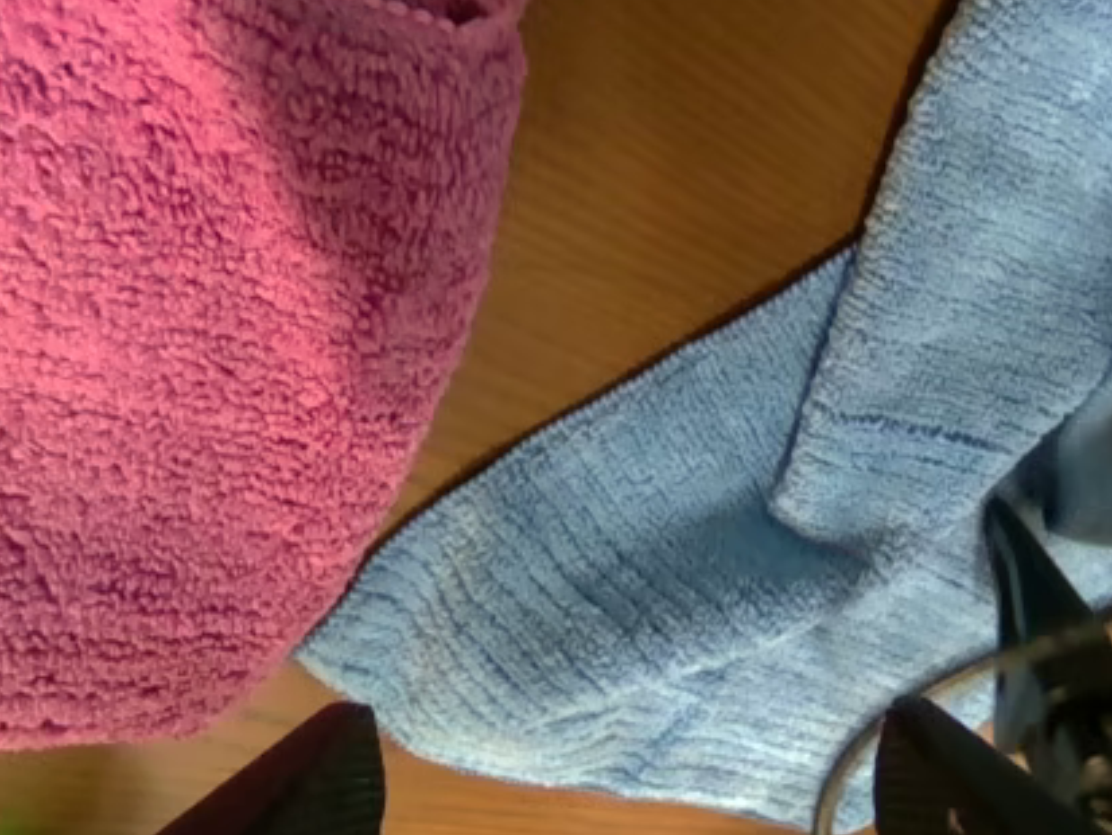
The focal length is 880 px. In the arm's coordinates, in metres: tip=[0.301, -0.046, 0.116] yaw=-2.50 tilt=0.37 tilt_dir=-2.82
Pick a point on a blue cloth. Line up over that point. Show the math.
Blue cloth: at (634, 628)
Spot straight below the gripper: (413, 292)
Offset right in the picture ≈ 0.052 m
Offset up in the picture ≈ -0.115 m
Picture right, in the arm's axes = (cos(yaw), sin(yaw)) = (cos(-2.50), sin(-2.50)) = (-0.801, -0.598)
Picture up, in the arm's axes = (-sin(yaw), cos(yaw)) = (0.598, -0.801)
Move = offset right × picture right + offset up × picture up = 0.052 × (-0.801, -0.598) + (-0.115) × (0.598, -0.801) = (-0.110, 0.061) m
Target = tip + move = (0.301, -0.046) + (-0.110, 0.061) = (0.191, 0.015) m
Distance to move = √((-0.110)² + 0.061²) = 0.126 m
Already lined up (within 0.02 m)? 0.126 ≥ 0.02, so no
